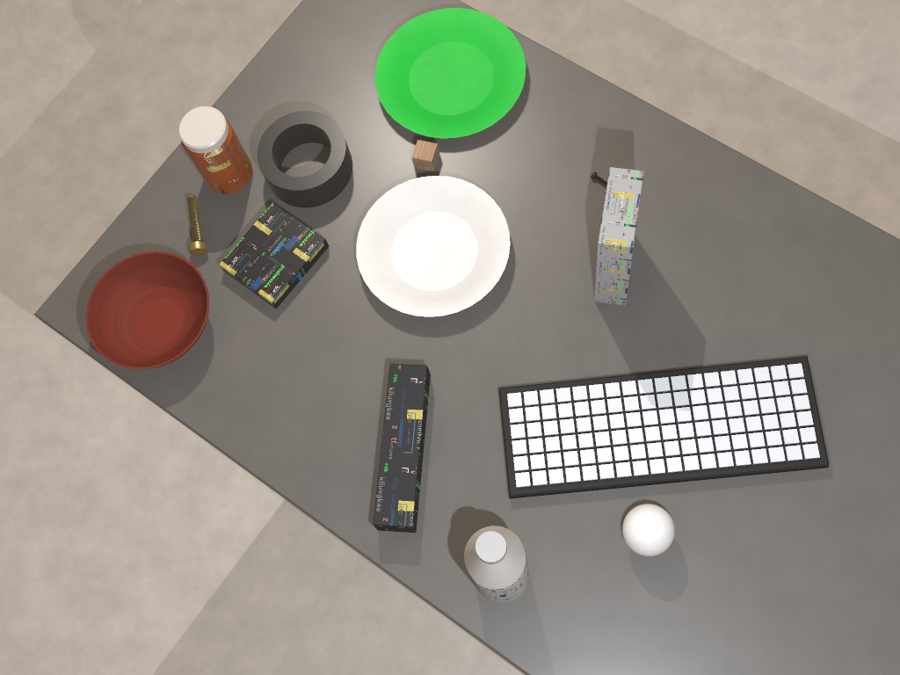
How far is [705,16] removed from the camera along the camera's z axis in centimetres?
247.4

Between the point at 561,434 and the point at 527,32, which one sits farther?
the point at 527,32

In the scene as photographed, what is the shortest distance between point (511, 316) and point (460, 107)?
299 millimetres

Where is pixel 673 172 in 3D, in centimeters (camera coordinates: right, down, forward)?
(28.0, -20.6, 141.7)

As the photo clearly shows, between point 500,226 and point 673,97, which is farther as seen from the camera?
point 673,97

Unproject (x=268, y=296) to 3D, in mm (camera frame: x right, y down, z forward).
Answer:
(-222, -50, 1387)

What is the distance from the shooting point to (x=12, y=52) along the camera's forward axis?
2.623 m

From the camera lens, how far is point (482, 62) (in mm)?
1494

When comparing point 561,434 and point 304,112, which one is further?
point 304,112

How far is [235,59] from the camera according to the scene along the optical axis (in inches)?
100.62

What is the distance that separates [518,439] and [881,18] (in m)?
1.619

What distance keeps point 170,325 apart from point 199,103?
124.5cm

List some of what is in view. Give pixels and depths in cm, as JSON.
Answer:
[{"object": "bolt", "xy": [195, 228], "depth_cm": 143.8}]

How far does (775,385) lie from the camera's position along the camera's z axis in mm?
1293

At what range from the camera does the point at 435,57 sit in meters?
1.504

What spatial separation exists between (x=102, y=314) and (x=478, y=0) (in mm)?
1446

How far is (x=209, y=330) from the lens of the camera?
140.5 cm

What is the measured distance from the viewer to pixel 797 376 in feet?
4.247
